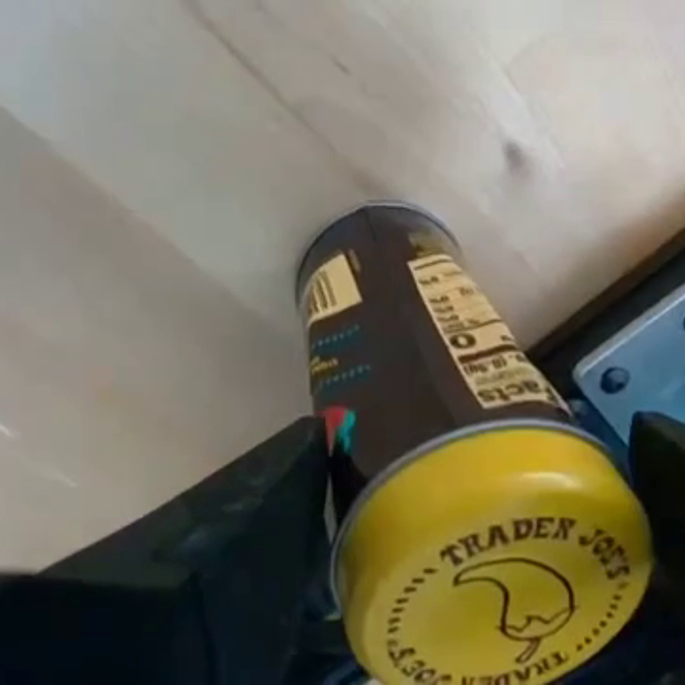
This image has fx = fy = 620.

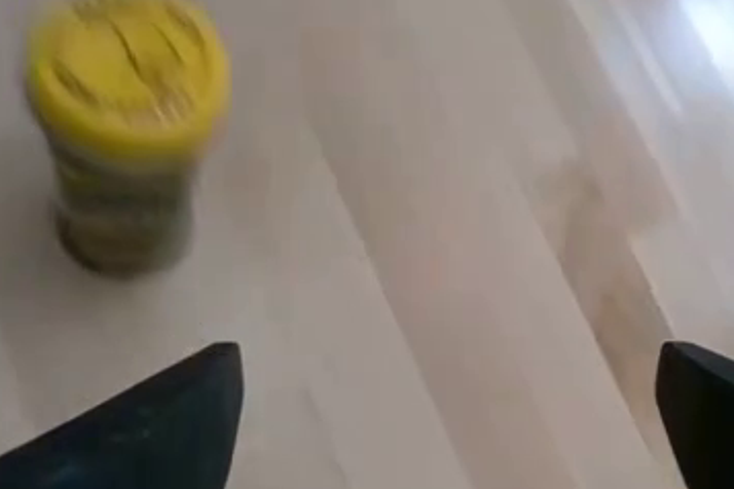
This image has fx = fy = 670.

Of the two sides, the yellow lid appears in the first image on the right.
